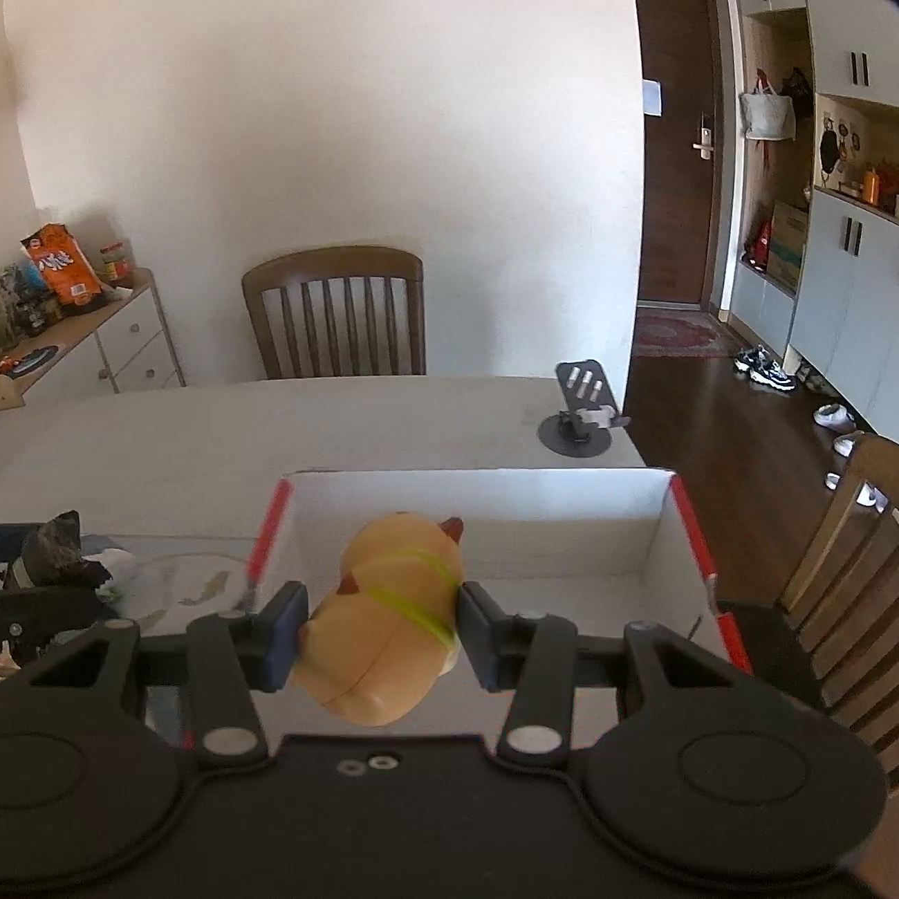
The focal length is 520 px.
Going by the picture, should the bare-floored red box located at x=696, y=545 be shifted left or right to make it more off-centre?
Right.
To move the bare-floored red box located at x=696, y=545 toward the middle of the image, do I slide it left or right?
Left.
